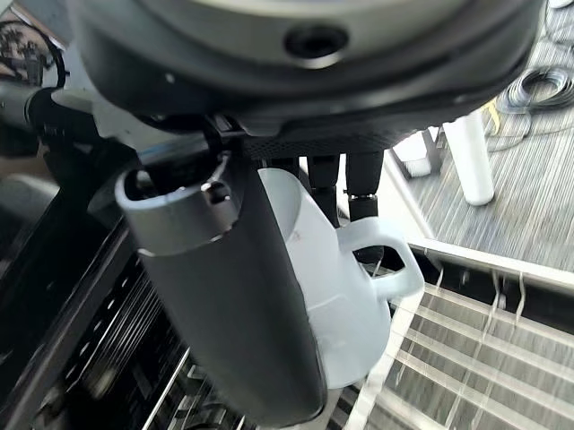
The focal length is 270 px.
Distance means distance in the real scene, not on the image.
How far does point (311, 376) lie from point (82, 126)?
0.640ft

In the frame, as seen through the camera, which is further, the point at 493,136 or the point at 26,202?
the point at 493,136

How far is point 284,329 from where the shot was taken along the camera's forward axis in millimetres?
85

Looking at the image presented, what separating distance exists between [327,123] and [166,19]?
0.04 m

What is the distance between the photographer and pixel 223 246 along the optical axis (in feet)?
0.22

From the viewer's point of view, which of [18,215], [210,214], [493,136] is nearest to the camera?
[210,214]

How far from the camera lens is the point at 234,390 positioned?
8.8 cm

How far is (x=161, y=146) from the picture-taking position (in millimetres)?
63

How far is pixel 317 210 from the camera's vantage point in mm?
104

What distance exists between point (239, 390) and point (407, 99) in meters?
0.09

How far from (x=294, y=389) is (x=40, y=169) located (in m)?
0.19

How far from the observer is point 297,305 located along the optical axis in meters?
0.09

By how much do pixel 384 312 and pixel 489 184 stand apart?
767mm

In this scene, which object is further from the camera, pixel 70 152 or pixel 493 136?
pixel 493 136

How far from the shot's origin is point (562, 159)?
0.68 meters

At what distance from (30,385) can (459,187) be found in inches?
36.53

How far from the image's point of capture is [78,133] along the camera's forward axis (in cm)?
17.2

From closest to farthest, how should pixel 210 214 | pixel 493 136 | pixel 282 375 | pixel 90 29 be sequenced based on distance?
1. pixel 90 29
2. pixel 210 214
3. pixel 282 375
4. pixel 493 136

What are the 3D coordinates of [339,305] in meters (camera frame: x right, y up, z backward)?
(0.022, -0.033, -0.111)

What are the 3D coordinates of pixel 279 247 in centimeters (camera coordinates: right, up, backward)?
(-0.2, -0.7, -8.1)

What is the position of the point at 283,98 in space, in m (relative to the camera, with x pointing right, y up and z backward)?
(0.000, 0.024, -0.052)

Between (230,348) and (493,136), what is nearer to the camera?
(230,348)

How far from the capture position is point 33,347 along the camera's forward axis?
0.604 ft
